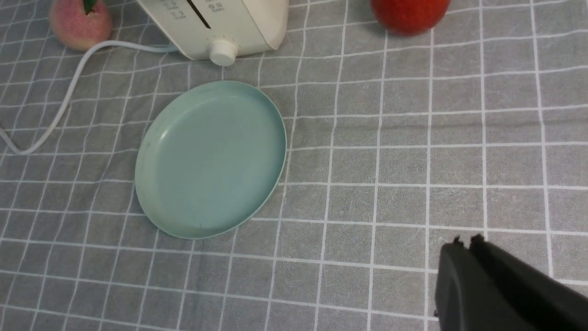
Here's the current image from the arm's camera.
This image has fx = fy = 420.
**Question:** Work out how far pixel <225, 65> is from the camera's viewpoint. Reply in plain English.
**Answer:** The camera sees pixel <225, 65> at a depth of 48.2 centimetres.

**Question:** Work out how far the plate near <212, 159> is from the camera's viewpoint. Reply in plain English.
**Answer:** The camera sees the plate near <212, 159> at a depth of 47.9 centimetres.

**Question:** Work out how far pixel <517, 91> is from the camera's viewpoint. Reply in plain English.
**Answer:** The camera sees pixel <517, 91> at a depth of 39.6 centimetres.

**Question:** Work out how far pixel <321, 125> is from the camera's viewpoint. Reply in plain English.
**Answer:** The camera sees pixel <321, 125> at a depth of 45.0 centimetres.

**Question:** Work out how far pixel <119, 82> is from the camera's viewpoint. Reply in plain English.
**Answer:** The camera sees pixel <119, 82> at a depth of 57.1 centimetres.

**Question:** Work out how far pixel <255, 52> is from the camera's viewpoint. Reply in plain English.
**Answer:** The camera sees pixel <255, 52> at a depth of 49.3 centimetres.

